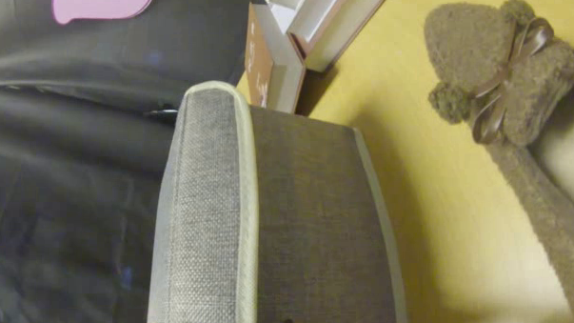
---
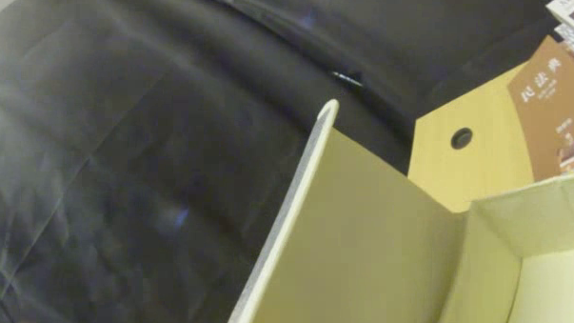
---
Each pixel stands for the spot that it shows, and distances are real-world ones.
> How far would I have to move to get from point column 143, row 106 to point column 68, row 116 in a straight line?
17.2 centimeters.
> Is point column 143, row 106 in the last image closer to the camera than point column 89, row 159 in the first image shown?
Yes.
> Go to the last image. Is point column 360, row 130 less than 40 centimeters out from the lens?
No.
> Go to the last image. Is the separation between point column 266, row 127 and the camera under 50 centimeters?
No.
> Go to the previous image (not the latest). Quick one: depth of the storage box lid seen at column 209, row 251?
14.4 centimeters.
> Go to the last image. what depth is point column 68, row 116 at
54.9 centimeters.
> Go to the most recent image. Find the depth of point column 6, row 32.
53.1 centimeters.
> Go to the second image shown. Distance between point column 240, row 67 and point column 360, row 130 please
37.4 centimeters.
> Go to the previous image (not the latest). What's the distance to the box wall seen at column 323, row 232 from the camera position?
21.1 centimeters.
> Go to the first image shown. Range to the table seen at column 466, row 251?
20.5 centimeters.
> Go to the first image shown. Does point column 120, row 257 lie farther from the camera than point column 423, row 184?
Yes.
